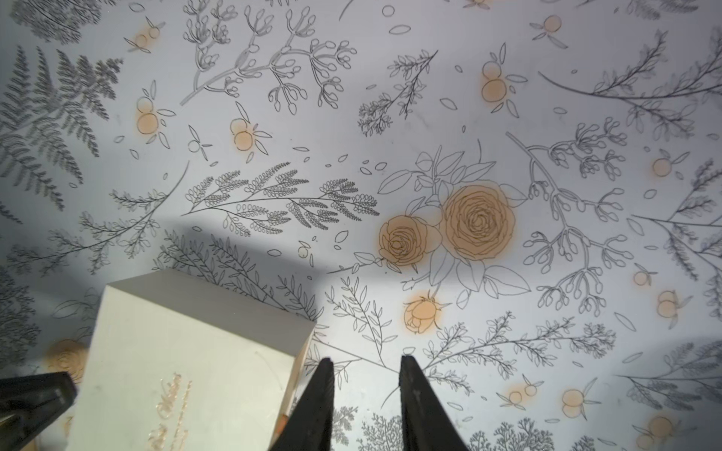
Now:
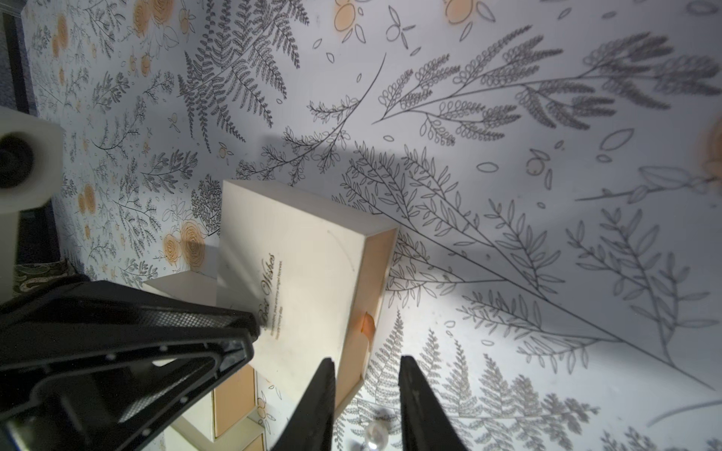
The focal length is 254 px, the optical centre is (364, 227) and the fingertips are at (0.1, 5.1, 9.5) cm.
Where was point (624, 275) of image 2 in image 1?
[357, 317]
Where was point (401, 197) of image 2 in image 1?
[212, 277]
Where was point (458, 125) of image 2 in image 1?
[251, 222]
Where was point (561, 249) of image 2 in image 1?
[324, 306]
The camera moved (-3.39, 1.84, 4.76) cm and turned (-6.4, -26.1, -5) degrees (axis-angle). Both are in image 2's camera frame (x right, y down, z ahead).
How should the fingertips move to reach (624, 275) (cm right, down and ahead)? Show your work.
In image 1: (357, 317)
Lens distortion: small
With the camera's turn undone = (357, 317) rotated by (6.4, 26.1, 5) degrees = (470, 297)
Disparity in x = 470 - 624 = -154 px
Pixels from centre = 470 - 364 = 106 px
Depth = (focal length · move right - pixels from centre · move ahead) / disparity = (254 · (-3.39) - 106 · 4.76) / (-154) = (-861.06 - 504.56) / (-154) = -1365.62 / (-154) = 8.9 cm
Right of the camera = (x - centre x) · depth / focal length = (624 - 364) · 8.9 / 254 = 9.1 cm
Down from the camera = (y - centre y) · depth / focal length = (275 - 227) · 8.9 / 254 = 1.7 cm
From the fingertips = (right, down, depth) - fingertips = (9.1, 1.7, 8.9) - (0.1, 5.1, 9.5) = (9.0, -3.4, -0.6) cm
If I closed now, would that point be between the fingertips? no
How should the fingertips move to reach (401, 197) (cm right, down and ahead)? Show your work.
In image 1: (212, 277)
Lens distortion: small
With the camera's turn undone = (212, 277) rotated by (6.4, 26.1, 5) degrees = (342, 236)
Disparity in x = 342 - 401 = -59 px
Pixels from centre = 342 - 364 = -22 px
Depth = (focal length · move right - pixels from centre · move ahead) / disparity = (254 · (-3.39) - (-22) · 4.76) / (-59) = (-861.06 - (-104.72)) / (-59) = -756.34 / (-59) = 12.8 cm
Right of the camera = (x - centre x) · depth / focal length = (401 - 364) · 12.8 / 254 = 1.9 cm
Down from the camera = (y - centre y) · depth / focal length = (197 - 227) · 12.8 / 254 = -1.5 cm
From the fingertips = (right, down, depth) - fingertips = (1.9, -1.5, 12.8) - (0.1, 5.1, 9.5) = (1.8, -6.6, 3.3) cm
If I closed now, would that point be between the fingertips? no
